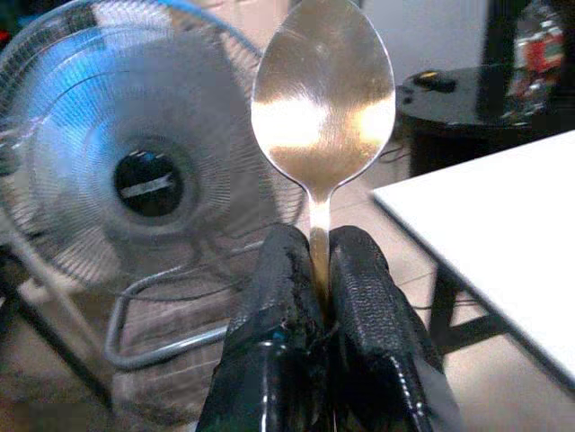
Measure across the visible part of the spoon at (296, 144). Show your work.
Real size ≈ 3.7 cm
Opposite edges: (254, 130), (366, 169)
Size in the image = √((366 − 254)² + (169 − 130)²) = 119 px
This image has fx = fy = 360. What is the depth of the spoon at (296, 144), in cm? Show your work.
Depth = focal length × real size ÷ size in the image = 360 × 3.7 ÷ 119 = 11.2 cm
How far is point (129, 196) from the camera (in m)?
0.47
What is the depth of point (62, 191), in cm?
46.6
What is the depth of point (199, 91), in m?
0.47
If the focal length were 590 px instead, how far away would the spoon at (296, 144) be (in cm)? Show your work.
Depth = focal length × real size ÷ size in the image = 590 × 3.7 ÷ 119 = 18.3 cm
